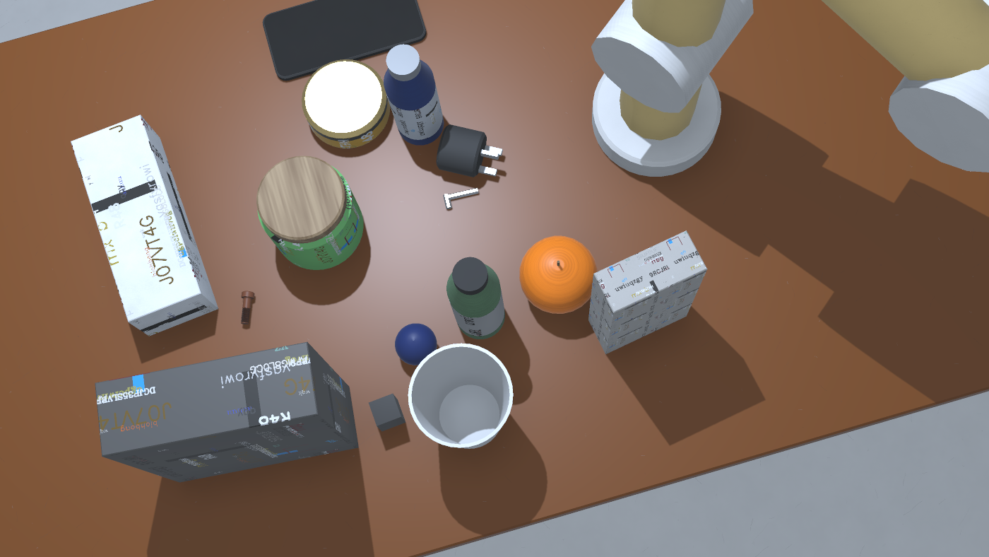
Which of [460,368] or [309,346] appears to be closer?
[309,346]

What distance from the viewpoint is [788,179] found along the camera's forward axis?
1.169 meters

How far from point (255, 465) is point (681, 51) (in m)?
0.537

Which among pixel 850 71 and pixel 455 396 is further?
pixel 850 71

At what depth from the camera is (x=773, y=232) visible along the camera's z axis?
3.793 feet

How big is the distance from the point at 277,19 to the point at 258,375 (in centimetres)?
45.8

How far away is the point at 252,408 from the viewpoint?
93.1cm

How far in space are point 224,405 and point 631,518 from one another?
3.828 feet

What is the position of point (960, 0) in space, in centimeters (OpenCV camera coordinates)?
(31.7, -18.9, 81.0)

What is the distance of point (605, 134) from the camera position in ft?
3.790

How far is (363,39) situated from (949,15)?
0.613 meters

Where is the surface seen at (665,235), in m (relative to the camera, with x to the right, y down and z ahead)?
(0.166, -0.042, 1.161)

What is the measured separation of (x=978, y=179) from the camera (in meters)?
1.160

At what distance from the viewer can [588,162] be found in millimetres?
1185

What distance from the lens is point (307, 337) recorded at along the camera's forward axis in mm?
1151

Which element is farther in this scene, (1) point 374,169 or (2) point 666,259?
(1) point 374,169

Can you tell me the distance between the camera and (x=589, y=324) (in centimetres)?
114.1

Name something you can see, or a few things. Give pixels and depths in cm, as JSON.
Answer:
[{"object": "block", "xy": [386, 412], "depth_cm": 109.3}, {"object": "jar", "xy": [309, 213], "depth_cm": 108.4}]
